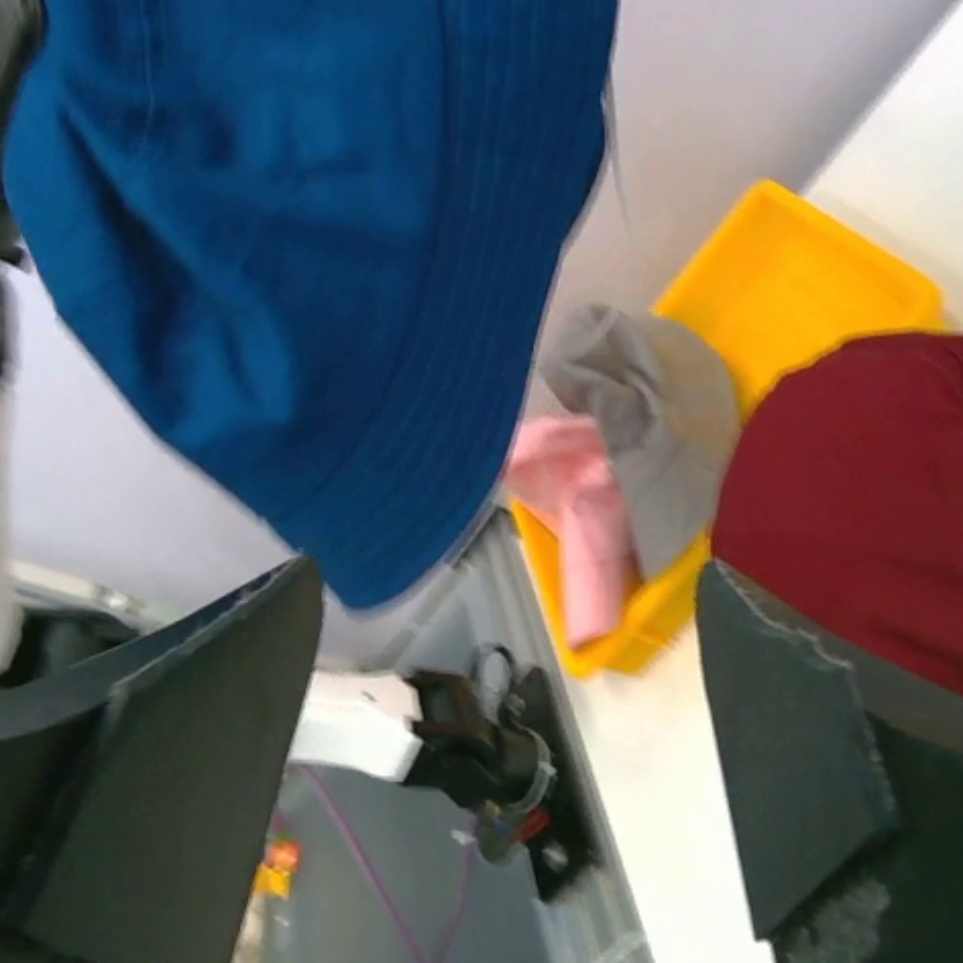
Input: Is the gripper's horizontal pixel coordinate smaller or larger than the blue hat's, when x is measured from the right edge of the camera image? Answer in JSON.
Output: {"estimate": "smaller"}
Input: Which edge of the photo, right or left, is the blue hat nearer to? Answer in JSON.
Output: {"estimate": "left"}
